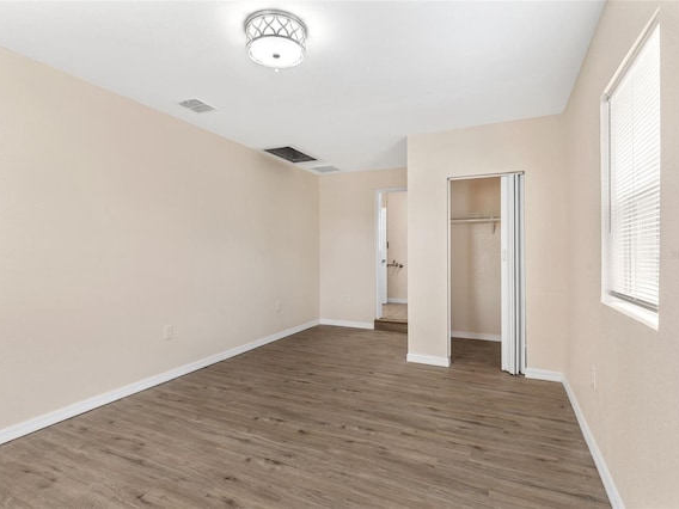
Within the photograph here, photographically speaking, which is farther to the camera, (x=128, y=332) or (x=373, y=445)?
(x=128, y=332)

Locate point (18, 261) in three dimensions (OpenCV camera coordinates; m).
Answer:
(-2.19, 0.05, 2.45)

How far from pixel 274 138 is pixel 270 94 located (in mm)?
1176

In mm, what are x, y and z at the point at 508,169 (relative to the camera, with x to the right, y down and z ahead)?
(1721, -871, 3774)

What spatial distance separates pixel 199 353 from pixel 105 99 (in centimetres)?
257

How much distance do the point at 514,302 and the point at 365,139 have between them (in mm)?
2451

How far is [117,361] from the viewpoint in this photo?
10.1ft

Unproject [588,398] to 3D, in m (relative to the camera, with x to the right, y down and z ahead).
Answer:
(1.63, 0.94, 2.44)

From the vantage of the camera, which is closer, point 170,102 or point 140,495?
point 140,495

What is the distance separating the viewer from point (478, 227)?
17.4 feet

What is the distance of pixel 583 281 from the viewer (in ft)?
8.77

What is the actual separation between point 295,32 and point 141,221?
7.15 feet

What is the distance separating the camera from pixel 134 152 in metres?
3.24

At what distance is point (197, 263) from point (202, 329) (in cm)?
73

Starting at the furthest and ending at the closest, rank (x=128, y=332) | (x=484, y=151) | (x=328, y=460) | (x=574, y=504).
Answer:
1. (x=484, y=151)
2. (x=128, y=332)
3. (x=328, y=460)
4. (x=574, y=504)

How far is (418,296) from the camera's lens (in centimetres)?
411

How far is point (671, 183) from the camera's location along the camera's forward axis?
1229 mm

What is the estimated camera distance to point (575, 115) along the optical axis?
2918 mm

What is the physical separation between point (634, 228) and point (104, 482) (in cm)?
300

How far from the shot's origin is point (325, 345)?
4.93 meters

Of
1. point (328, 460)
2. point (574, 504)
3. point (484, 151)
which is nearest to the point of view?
point (574, 504)

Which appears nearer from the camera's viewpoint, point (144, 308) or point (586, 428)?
point (586, 428)

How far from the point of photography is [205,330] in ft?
13.2
